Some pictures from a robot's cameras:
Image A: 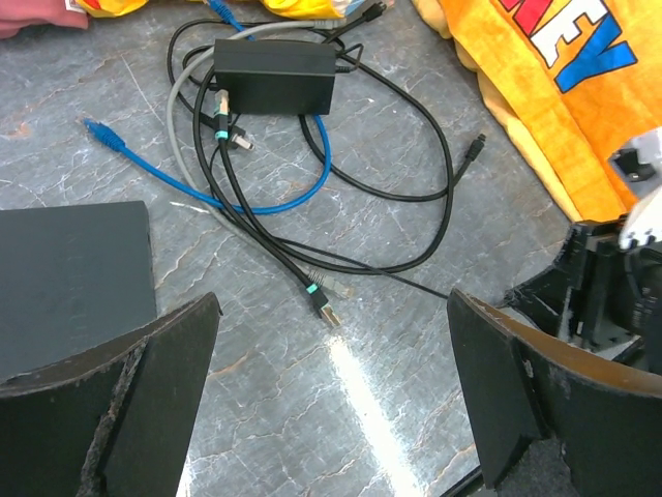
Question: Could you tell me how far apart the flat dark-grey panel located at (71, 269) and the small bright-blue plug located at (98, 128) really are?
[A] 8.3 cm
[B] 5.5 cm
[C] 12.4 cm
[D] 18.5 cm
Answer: [C] 12.4 cm

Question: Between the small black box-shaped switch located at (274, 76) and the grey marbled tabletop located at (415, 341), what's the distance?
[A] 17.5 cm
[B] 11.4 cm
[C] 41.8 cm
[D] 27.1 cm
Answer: [D] 27.1 cm

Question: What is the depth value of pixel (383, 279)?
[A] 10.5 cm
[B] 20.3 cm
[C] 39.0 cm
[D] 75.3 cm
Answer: [C] 39.0 cm

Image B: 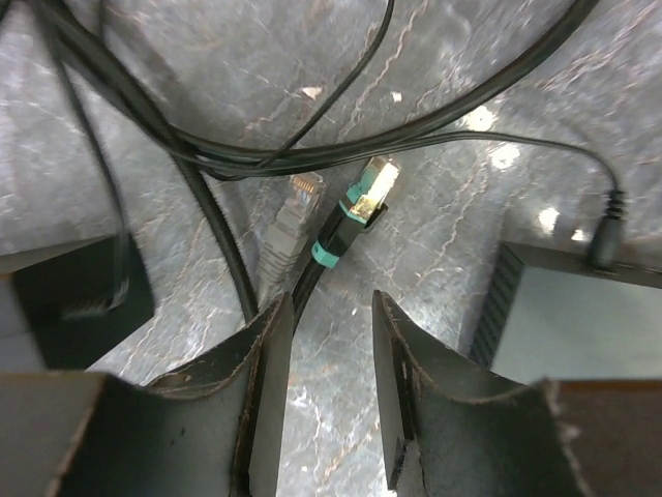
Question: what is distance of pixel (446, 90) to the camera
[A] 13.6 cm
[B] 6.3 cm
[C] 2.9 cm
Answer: [A] 13.6 cm

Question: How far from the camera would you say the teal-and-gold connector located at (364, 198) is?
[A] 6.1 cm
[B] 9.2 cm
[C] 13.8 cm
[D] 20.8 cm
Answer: [C] 13.8 cm

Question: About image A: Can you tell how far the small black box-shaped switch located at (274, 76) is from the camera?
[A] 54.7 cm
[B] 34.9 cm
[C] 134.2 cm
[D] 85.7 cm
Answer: [B] 34.9 cm

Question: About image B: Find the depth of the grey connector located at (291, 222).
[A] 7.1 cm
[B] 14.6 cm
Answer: [B] 14.6 cm

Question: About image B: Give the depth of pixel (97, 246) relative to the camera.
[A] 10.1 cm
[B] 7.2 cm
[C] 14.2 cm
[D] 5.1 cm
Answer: [C] 14.2 cm

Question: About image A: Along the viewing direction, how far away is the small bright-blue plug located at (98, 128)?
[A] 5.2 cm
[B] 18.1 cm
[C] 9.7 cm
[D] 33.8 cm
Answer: [D] 33.8 cm

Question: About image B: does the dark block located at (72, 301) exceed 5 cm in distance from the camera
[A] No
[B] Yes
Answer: [B] Yes

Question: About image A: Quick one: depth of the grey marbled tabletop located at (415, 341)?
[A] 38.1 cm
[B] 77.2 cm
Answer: [A] 38.1 cm

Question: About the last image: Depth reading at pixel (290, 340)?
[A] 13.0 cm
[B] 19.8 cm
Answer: [A] 13.0 cm

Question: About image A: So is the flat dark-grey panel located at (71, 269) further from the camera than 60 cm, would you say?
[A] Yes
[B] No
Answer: [B] No

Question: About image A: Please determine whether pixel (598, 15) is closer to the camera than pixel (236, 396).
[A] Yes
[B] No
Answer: [B] No

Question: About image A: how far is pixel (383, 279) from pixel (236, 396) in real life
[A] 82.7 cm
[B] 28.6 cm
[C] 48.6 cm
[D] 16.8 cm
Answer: [D] 16.8 cm

